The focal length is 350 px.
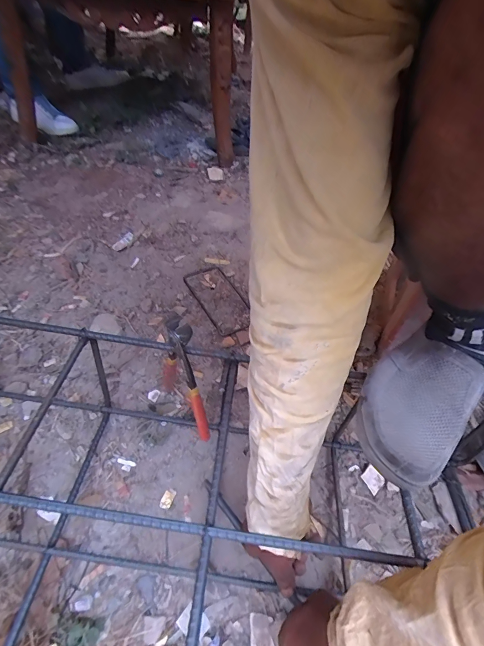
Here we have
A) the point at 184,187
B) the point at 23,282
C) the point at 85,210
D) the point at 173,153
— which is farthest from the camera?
the point at 173,153

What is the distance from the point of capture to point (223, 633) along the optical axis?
0.411 m

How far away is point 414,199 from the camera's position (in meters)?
0.214

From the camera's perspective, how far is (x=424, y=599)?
200 mm

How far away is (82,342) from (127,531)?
26.1 cm

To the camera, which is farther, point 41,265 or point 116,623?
point 41,265

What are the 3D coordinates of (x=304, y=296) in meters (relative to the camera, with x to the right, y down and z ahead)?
(0.046, -0.020, 0.253)

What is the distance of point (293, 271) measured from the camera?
0.805 ft

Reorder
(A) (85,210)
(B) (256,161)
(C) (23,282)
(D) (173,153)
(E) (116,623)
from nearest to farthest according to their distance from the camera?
(B) (256,161)
(E) (116,623)
(C) (23,282)
(A) (85,210)
(D) (173,153)

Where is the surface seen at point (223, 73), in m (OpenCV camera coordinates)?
(-0.052, -0.705, 0.976)

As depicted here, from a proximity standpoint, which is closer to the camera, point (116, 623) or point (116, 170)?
point (116, 623)

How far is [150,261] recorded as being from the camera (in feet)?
2.603

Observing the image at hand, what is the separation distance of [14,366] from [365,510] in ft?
2.035

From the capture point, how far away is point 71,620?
15.86 inches

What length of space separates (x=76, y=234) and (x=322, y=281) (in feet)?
2.524

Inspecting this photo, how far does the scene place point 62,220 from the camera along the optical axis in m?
0.874

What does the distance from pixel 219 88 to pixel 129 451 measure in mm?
980

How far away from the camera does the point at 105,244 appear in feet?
2.671

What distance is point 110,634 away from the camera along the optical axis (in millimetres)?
393

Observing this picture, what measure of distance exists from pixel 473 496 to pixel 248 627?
1.223ft

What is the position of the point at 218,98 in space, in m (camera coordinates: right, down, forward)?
(-0.070, -0.668, 1.031)

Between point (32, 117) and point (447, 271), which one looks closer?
point (447, 271)

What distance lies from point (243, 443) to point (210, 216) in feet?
2.037
